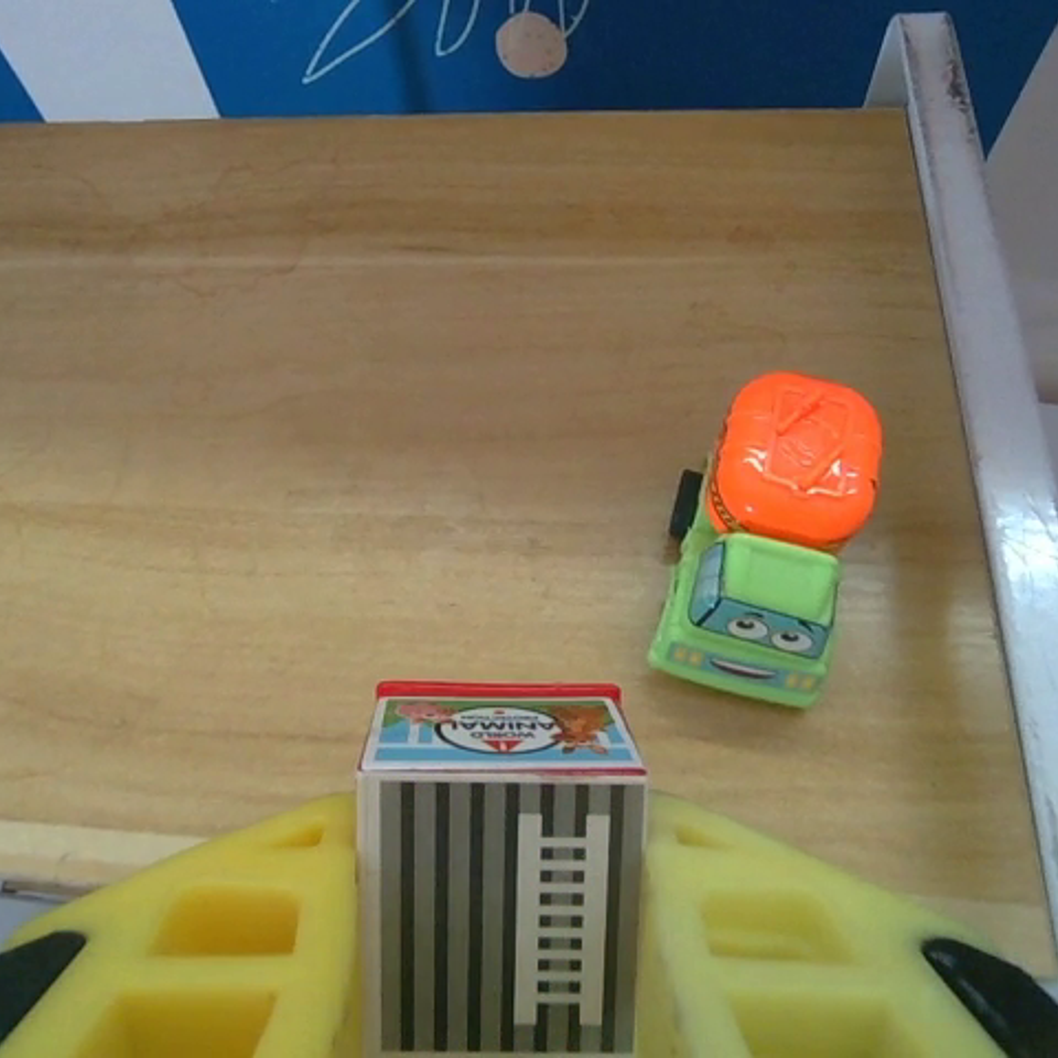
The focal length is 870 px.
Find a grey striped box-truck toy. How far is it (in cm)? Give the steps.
Pixel: (501, 805)
Opposite edges: (363, 872), (641, 869)
Apparent size = √((641 - 363)² + (872 - 869)²) = 278 px
True size ≈ 2.4 cm
Distance = focal length × true size / apparent size = 870 × 2.4 / 278 = 7.5 cm
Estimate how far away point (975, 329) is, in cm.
16.0
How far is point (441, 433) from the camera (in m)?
0.19
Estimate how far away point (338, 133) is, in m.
0.23
